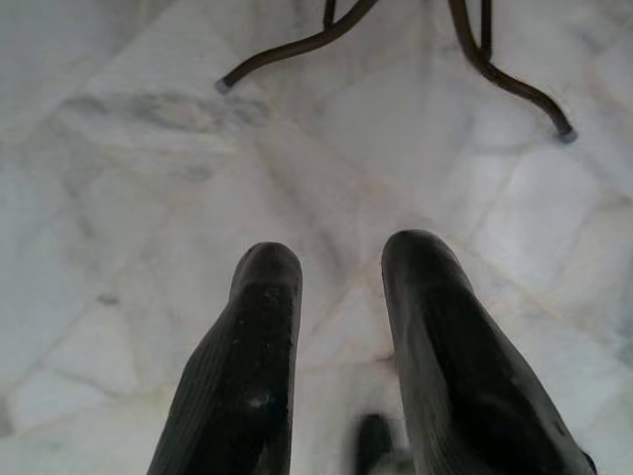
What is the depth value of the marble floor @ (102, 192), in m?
It's about 0.750m away.

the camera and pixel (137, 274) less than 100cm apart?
Yes.

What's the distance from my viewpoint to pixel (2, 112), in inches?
Around 31.8in.

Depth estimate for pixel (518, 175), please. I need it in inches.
Pixel (518, 175) sits about 29.2in away.

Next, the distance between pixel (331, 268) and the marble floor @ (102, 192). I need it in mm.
Roughly 427mm.

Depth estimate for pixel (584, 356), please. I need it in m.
That's 0.641m.

